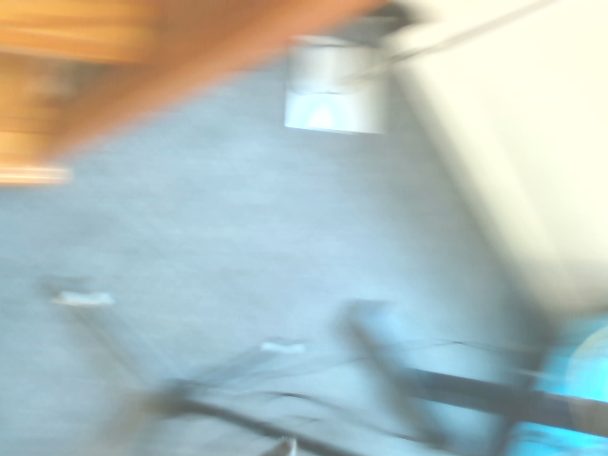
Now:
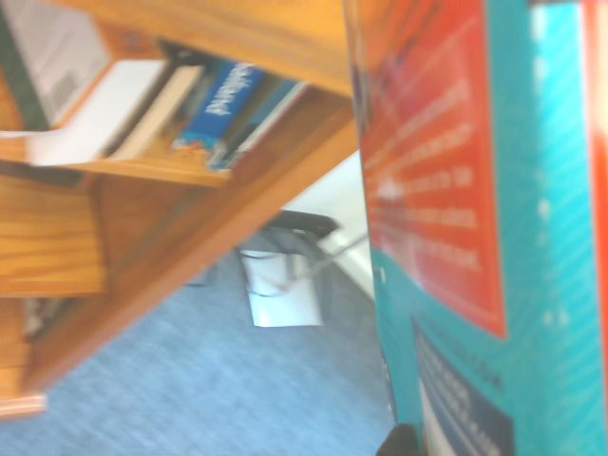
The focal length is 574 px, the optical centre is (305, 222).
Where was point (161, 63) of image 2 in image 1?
out of view
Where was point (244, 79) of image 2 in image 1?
out of view
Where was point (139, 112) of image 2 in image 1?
out of view
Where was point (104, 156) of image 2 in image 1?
out of view
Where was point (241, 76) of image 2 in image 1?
out of view
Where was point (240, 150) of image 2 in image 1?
out of view
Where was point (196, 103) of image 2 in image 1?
out of view
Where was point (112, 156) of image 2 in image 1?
out of view
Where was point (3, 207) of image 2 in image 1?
out of view
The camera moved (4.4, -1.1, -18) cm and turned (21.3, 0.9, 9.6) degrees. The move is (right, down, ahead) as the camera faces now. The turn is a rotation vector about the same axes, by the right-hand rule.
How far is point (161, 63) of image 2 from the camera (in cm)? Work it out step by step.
Same point in image 1: out of view, so can't triangulate
Estimated depth ≈ 40.6 cm
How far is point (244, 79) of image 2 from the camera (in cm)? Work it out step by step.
Same point in image 1: out of view, so can't triangulate
Estimated depth ≈ 46.1 cm
